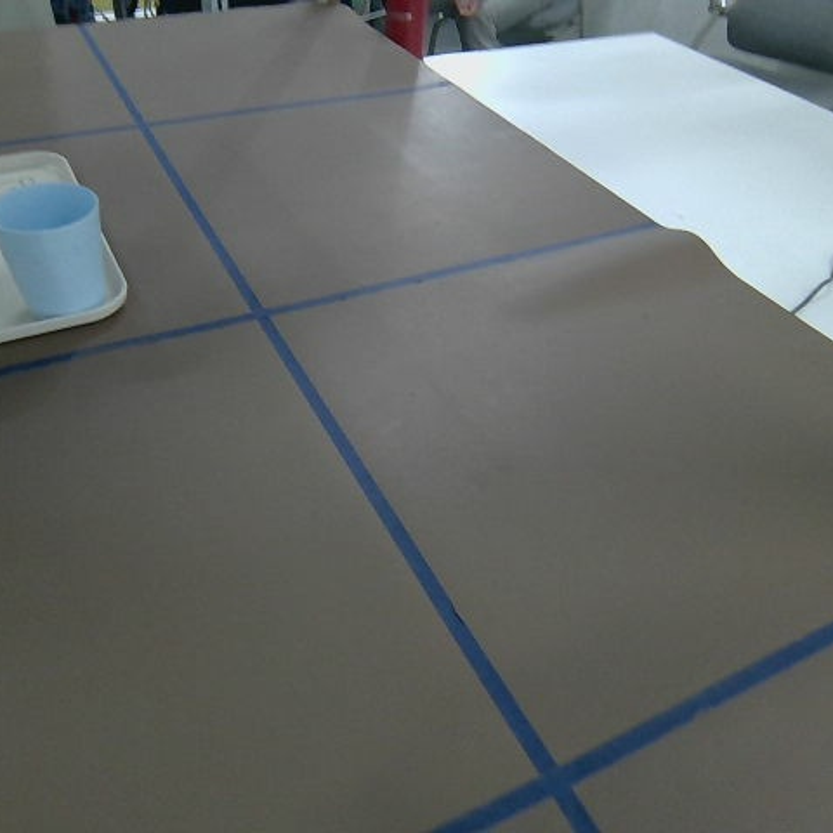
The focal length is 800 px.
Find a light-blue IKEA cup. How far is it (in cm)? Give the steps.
Pixel: (47, 229)
Endpoints: (39, 184), (53, 317)
Span in the image = √((53 − 39)² + (317 − 184)²) = 134 px
True span ≈ 9.8 cm
Depth = focal length × true span / span in the image = 800 × 9.8 / 134 = 58.5 cm
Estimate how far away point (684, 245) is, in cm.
73.3
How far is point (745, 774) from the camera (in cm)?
36.6
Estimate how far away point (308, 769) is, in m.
0.361
